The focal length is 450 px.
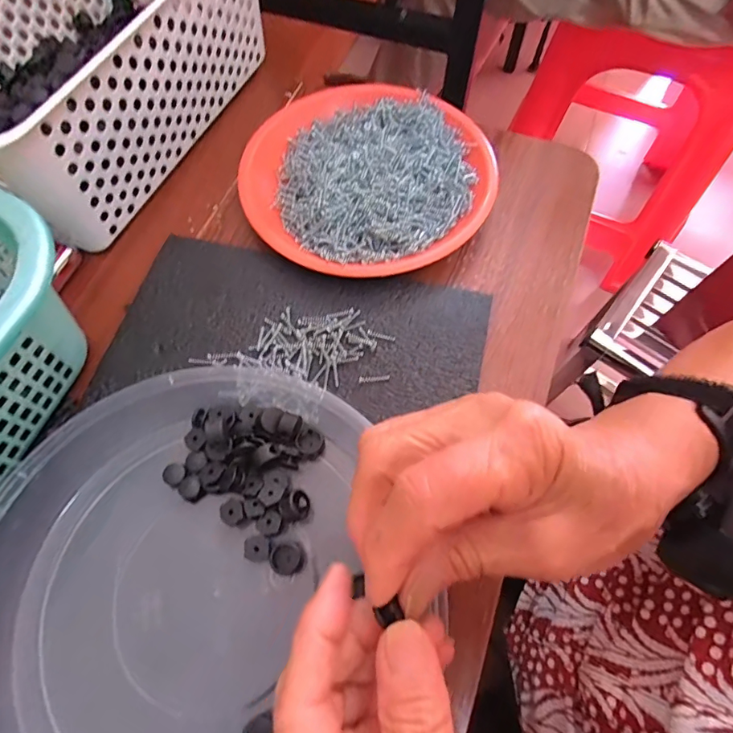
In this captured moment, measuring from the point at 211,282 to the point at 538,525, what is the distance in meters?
0.28

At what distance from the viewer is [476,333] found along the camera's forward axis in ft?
1.02

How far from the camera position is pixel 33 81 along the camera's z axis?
1.238 ft

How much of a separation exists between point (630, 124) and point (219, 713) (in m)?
1.23

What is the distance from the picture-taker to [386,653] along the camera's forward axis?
15.5 cm

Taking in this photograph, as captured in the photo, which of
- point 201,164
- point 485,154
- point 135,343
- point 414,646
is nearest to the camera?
point 414,646

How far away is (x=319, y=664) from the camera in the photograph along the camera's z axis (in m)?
0.15

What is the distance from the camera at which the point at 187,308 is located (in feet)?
1.08

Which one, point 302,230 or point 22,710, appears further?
point 302,230

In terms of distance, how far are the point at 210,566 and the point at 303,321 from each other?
0.16 metres

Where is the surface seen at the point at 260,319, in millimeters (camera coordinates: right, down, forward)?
(-74, -33, 318)

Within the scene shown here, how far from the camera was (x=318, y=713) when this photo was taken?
0.455 feet

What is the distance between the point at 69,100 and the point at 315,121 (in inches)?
7.08

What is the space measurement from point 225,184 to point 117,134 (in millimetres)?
93

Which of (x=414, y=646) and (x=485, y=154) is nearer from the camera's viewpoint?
(x=414, y=646)

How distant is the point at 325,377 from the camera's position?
11.73 inches

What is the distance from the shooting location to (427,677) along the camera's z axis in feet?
0.50

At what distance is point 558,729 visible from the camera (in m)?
0.27

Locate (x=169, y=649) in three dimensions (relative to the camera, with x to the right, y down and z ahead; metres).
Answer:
(-0.103, 0.149, 0.239)

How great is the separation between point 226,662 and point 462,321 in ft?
0.81

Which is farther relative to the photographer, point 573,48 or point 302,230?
point 573,48

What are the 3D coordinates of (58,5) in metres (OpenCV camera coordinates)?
(-0.283, -0.332, 0.417)

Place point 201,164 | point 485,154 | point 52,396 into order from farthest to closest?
point 201,164, point 485,154, point 52,396
